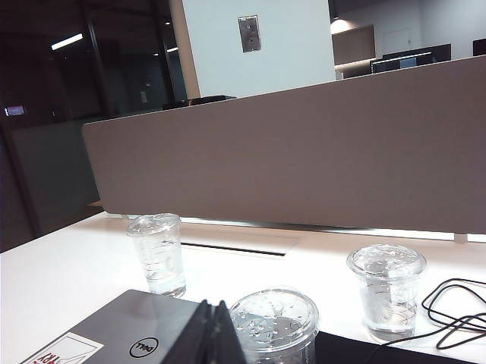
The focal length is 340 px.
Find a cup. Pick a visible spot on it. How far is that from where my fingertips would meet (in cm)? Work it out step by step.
Where the fingertips would meet: pixel (215, 315), depth: about 9.6 cm
Cup: pixel (154, 233), depth: about 59.0 cm
Ahead = object depth - fingertip depth = 59.0 - 9.6 = 49.4 cm
Right of the fingertips: about -15.0 cm
Down from the fingertips: about 5.2 cm
Straight-line distance = sqrt(ahead^2 + right^2 + down^2) = sqrt(49.4^2 + (-15.0)^2 + 5.2^2) = 51.9 cm
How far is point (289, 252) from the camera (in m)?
0.747
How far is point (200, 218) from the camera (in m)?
1.014
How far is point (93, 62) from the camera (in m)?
3.646
